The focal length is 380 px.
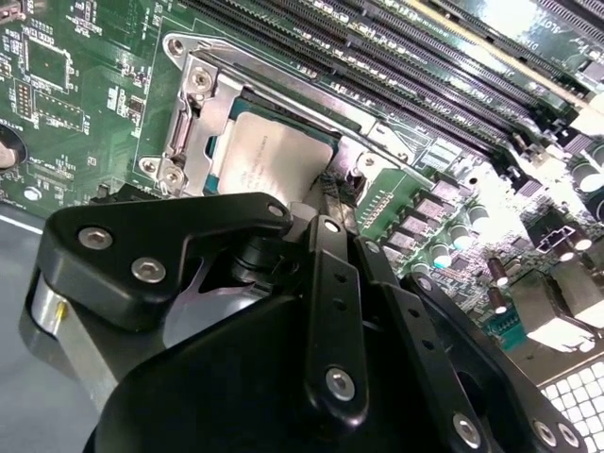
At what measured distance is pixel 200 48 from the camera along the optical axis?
130 mm

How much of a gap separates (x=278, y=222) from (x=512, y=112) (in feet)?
0.309

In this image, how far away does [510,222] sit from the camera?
0.541 feet

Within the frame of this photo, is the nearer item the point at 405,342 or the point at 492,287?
the point at 405,342

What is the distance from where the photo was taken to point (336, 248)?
0.108 metres

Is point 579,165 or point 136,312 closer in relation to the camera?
point 136,312

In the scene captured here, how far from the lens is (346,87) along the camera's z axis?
0.427 ft

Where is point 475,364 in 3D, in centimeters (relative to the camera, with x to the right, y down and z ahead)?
(4.6, 3.7, 9.7)

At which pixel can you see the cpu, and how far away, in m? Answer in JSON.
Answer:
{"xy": [269, 156], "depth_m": 0.147}

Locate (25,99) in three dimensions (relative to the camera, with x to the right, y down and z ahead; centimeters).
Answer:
(-11.3, -5.2, 15.3)

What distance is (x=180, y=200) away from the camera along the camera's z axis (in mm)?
94

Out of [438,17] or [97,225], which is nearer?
[97,225]

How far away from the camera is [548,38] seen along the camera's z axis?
0.382 feet

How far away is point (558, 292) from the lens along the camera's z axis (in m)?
0.172

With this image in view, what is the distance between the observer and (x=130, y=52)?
13.6 centimetres

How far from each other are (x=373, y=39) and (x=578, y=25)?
0.061 meters

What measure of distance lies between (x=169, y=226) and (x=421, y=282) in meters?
0.078

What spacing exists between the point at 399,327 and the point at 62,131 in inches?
6.30
